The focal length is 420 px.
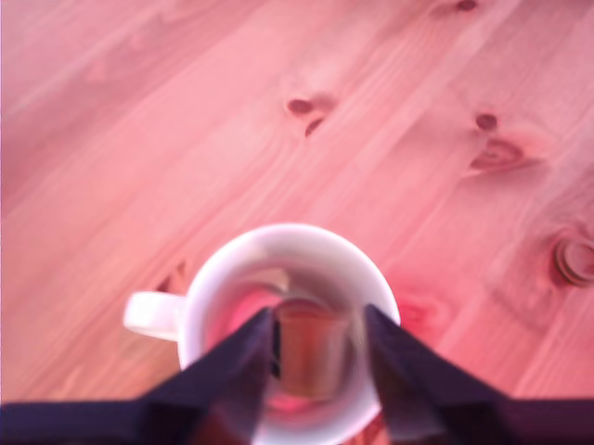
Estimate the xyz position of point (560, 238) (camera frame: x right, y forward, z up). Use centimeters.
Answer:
(16.4, 26.6, -0.8)

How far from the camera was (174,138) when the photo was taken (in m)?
0.264

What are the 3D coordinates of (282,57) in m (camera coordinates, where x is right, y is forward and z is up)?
(-0.012, 0.293, 0.118)

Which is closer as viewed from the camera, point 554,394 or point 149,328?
point 149,328

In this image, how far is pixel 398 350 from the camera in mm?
95

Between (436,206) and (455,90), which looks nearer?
(436,206)

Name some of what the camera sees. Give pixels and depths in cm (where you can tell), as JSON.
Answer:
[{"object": "blurred reddish-brown capsule", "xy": [311, 356]}, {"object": "cup", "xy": [224, 279], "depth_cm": 16.4}, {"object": "round ring", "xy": [575, 260]}, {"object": "small pale lug", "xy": [149, 316], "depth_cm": 16.3}]

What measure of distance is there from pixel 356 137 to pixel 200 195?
0.109 m

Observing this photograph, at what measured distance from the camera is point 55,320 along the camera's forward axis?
8.72 inches

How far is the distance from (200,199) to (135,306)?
0.098 meters

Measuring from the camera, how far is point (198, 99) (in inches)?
10.84

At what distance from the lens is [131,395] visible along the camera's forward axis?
213 mm

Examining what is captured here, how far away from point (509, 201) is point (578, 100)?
107 millimetres

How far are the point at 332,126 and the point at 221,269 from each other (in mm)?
152

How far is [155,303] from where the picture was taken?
0.164 meters

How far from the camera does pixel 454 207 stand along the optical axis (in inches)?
10.49

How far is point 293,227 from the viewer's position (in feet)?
0.549

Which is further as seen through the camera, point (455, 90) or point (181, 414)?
point (455, 90)
